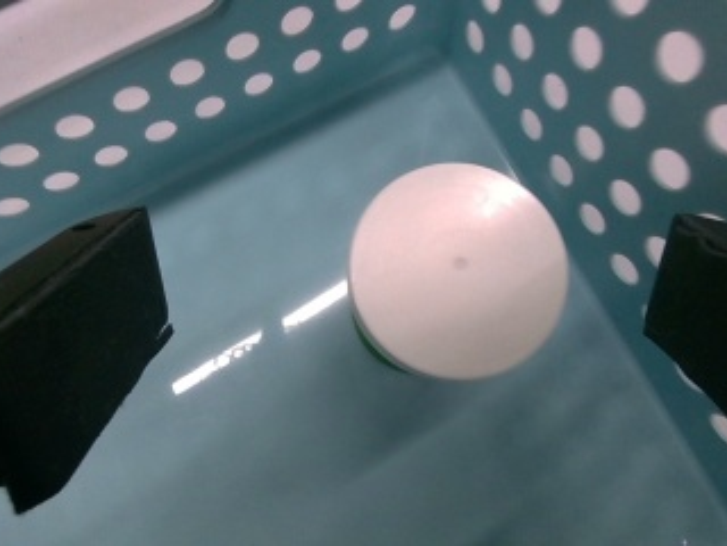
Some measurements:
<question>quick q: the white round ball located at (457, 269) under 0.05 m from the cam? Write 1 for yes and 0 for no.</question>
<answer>0</answer>
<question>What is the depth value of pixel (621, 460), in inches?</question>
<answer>5.2 in</answer>
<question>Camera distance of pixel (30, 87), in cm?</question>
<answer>10.9 cm</answer>
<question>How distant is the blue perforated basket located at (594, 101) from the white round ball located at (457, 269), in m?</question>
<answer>0.054 m</answer>
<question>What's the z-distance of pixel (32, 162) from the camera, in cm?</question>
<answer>12.6 cm</answer>
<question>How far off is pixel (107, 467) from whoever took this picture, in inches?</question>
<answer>5.4 in</answer>
